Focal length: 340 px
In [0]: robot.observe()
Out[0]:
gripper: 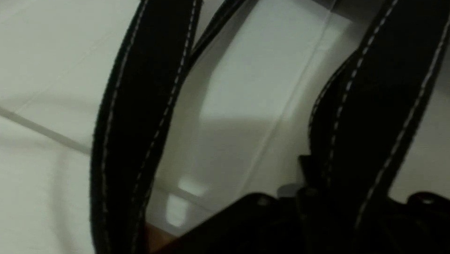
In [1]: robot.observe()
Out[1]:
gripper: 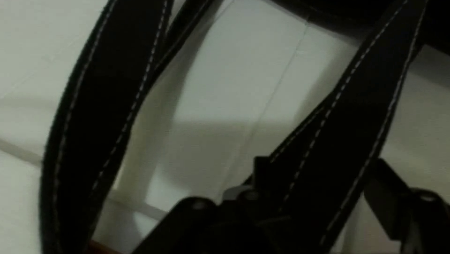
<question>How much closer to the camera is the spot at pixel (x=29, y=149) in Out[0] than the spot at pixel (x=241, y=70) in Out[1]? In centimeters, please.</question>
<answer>7.6cm</answer>
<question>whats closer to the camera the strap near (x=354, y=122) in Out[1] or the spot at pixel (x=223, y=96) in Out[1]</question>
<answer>the strap near (x=354, y=122) in Out[1]</answer>
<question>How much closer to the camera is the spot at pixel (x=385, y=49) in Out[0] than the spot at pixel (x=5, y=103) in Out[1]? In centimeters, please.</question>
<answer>13.2cm</answer>
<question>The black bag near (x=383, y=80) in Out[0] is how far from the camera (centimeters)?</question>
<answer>~10.9cm</answer>
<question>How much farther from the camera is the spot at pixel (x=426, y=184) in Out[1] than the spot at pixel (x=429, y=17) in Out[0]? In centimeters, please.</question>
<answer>14.0cm</answer>
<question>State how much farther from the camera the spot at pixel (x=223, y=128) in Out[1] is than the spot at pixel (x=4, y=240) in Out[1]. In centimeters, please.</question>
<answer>~7.8cm</answer>
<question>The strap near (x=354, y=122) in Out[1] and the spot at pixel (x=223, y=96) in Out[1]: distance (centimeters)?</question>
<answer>~13.8cm</answer>
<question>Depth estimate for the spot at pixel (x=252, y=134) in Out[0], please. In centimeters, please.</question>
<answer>~25.5cm</answer>
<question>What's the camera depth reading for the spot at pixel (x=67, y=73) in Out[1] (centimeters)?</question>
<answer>~26.4cm</answer>
